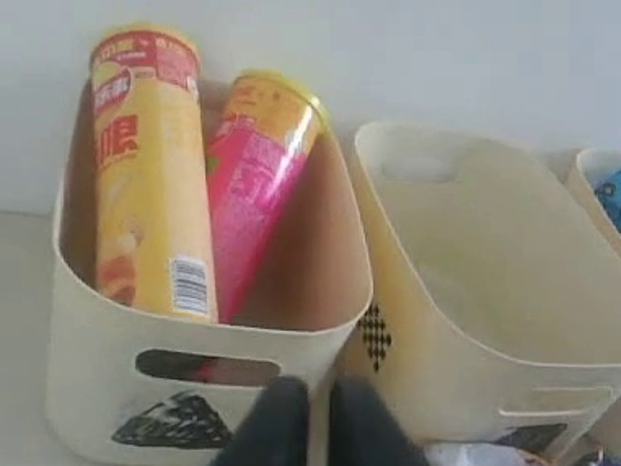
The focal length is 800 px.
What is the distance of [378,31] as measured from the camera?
22.10 inches

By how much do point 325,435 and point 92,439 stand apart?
15.22 inches

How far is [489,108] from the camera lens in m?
0.624

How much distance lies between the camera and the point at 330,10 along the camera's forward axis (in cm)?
54.5

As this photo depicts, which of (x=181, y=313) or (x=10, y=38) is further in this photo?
(x=10, y=38)

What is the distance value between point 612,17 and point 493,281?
0.226 meters

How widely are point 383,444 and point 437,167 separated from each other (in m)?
0.566

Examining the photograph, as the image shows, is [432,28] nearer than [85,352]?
No

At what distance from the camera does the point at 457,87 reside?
605mm

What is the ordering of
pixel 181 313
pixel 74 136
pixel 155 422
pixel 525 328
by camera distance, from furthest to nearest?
pixel 525 328 → pixel 74 136 → pixel 155 422 → pixel 181 313

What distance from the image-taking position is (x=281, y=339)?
41.0 cm

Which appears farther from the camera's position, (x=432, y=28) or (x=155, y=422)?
(x=432, y=28)

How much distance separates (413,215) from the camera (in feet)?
2.216

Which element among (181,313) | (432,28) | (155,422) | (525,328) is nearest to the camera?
(181,313)

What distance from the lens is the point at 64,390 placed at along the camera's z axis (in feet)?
1.509

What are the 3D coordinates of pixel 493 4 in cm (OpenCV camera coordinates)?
(12.7, -15.8, 55.9)

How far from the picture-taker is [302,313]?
0.557 meters

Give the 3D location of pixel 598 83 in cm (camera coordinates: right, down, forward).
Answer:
(22.4, -11.6, 62.4)

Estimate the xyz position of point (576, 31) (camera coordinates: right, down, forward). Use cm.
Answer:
(19.3, -14.6, 58.6)

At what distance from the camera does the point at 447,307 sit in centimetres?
68.6

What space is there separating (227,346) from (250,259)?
0.393ft

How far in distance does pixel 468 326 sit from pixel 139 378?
0.330 meters

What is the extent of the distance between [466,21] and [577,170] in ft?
0.543
